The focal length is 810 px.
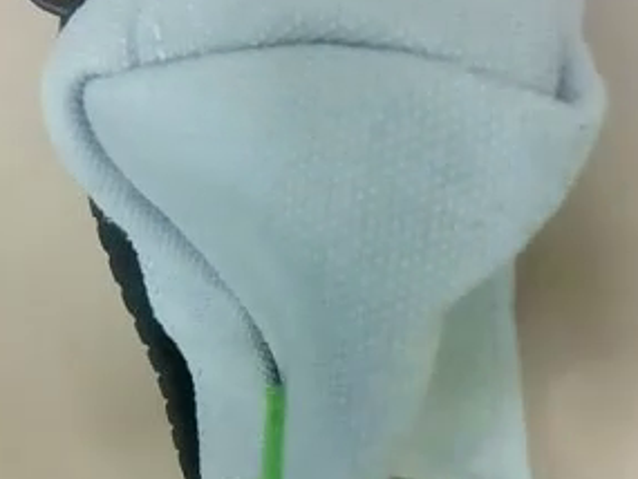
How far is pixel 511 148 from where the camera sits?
9.0 centimetres

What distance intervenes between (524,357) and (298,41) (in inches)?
4.63

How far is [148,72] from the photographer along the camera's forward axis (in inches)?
3.75

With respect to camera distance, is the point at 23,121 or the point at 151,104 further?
the point at 23,121

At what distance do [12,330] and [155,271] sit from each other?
101mm

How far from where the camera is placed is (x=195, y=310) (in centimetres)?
11.3

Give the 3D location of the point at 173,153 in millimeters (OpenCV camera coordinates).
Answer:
(-18, -10, 96)

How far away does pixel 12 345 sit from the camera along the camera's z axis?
0.197 m

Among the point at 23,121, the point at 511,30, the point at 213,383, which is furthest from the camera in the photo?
the point at 23,121

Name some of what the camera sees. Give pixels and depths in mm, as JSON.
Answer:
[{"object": "pouch", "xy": [343, 173], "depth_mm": 92}]

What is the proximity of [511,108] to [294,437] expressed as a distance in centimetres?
5.0

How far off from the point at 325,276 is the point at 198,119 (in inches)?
0.94

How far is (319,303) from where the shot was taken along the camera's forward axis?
0.096 m

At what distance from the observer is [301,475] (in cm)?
10.3

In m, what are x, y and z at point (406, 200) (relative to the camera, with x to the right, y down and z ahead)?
(0.010, -0.004, 0.092)

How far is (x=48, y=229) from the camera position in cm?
18.4

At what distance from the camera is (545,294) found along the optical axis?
17.9 centimetres

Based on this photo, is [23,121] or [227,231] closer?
[227,231]
